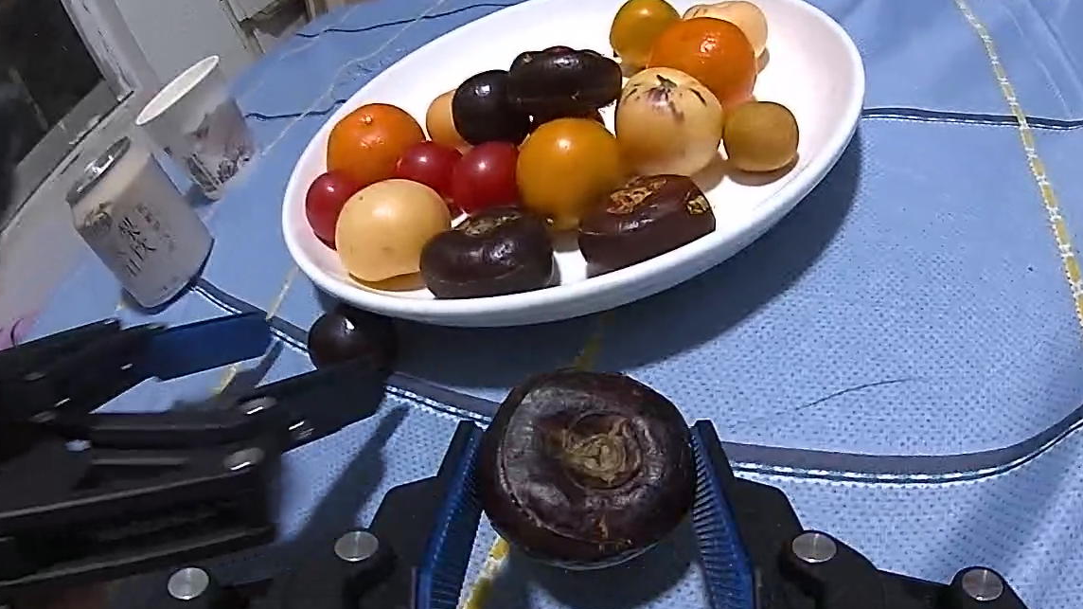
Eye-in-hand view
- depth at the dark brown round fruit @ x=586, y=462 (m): 0.11
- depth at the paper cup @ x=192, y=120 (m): 0.30
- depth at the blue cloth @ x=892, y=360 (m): 0.15
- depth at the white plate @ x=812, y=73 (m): 0.22
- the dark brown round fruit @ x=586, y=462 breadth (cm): 4
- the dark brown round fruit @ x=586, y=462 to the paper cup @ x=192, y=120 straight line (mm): 352
